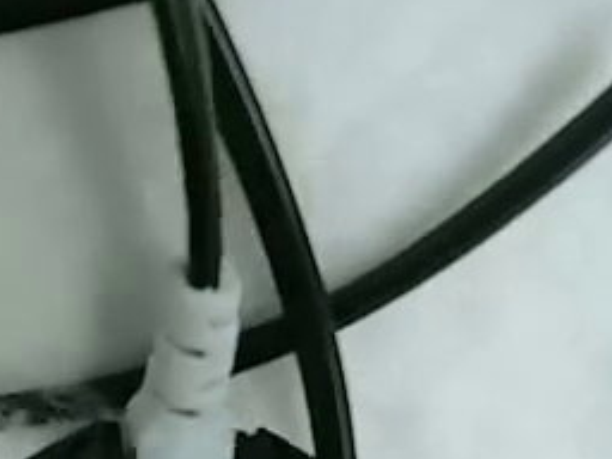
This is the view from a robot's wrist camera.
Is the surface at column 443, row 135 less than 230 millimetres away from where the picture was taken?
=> Yes.
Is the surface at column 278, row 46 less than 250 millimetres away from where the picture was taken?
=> Yes.
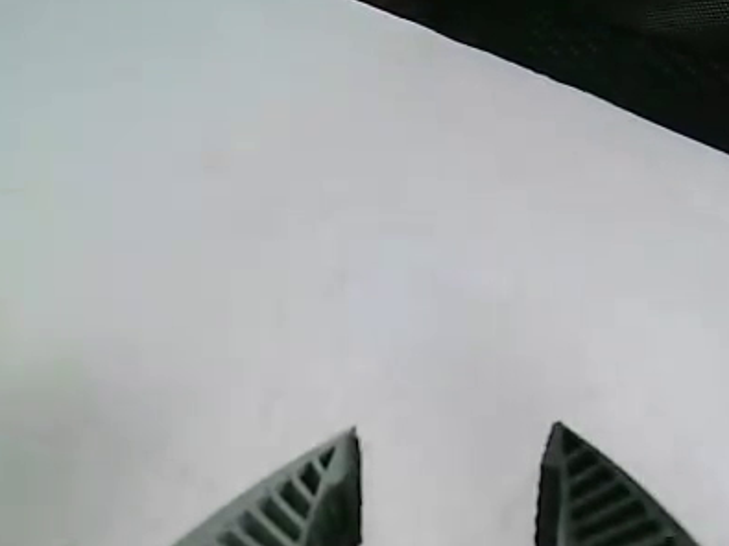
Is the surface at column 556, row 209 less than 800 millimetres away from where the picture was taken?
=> Yes.
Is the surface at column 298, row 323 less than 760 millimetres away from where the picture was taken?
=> Yes.
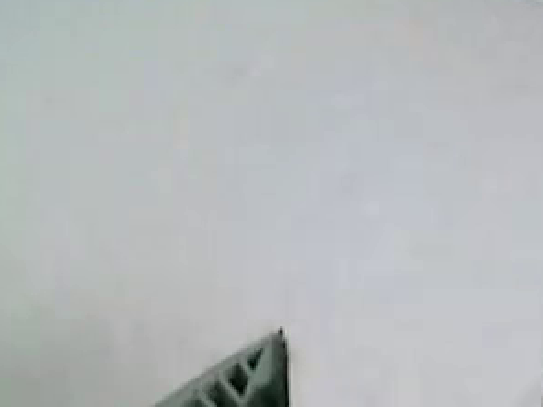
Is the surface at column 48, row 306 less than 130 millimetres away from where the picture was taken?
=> No.
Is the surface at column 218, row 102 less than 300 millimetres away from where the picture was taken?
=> No.
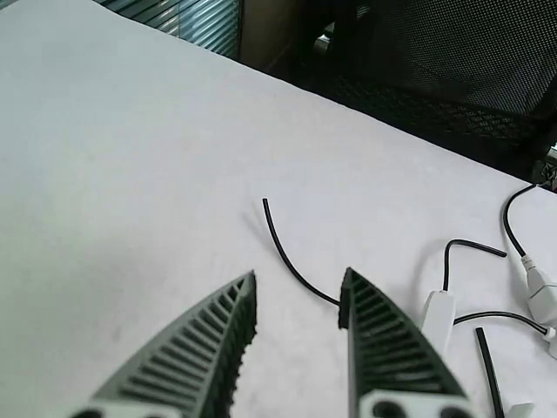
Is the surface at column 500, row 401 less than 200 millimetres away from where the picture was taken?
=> No.
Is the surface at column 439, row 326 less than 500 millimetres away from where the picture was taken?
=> Yes.
